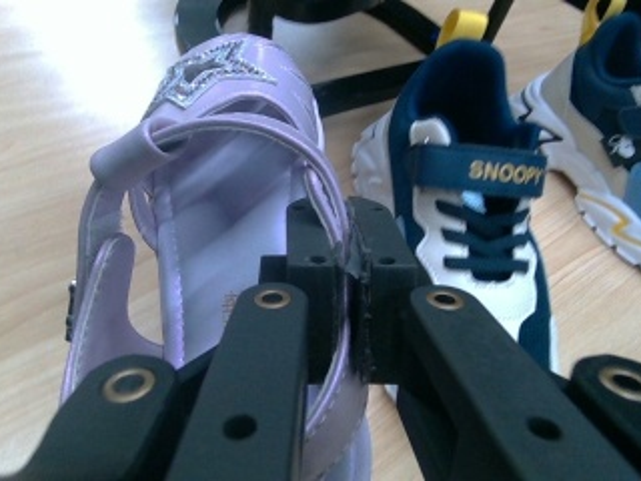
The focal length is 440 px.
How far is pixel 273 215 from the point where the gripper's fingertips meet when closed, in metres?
0.031

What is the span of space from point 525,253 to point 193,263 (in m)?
0.161

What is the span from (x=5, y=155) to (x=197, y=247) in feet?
0.691

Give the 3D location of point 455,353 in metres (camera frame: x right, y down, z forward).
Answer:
(0.019, 0.016, 0.063)

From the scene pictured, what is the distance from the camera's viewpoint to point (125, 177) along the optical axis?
0.365 feet

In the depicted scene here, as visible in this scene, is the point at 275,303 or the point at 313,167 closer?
the point at 275,303

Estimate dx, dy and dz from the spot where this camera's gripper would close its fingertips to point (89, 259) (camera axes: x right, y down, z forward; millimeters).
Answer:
(-69, 10, 17)

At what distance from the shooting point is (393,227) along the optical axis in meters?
0.103

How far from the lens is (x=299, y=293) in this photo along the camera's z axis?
0.255ft

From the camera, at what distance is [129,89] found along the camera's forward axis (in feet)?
1.065

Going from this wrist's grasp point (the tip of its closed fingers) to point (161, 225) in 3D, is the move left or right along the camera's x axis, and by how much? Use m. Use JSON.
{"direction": "left", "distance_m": 0.052}

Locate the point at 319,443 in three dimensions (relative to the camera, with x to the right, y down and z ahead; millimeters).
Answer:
(0, 43, 91)

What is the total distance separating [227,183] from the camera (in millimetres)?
132

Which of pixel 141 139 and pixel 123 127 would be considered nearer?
pixel 141 139

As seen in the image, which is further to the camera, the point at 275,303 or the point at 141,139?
the point at 141,139

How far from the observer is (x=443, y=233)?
20.6 cm

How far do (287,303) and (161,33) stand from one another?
0.386 meters

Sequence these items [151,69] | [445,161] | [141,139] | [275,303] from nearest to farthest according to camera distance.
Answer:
[275,303]
[141,139]
[445,161]
[151,69]

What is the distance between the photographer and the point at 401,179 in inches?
9.08

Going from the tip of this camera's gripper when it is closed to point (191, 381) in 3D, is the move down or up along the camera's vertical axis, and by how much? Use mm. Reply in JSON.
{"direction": "down", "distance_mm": 27}

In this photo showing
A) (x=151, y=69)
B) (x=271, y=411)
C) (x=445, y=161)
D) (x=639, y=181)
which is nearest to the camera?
(x=271, y=411)

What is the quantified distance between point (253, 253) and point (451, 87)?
0.179 meters

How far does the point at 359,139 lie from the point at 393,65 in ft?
0.412

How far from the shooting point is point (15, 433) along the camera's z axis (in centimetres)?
17.6

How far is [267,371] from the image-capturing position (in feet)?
0.197

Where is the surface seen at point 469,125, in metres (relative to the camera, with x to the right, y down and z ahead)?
(0.089, -0.069, 0.263)

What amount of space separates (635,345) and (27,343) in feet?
1.106
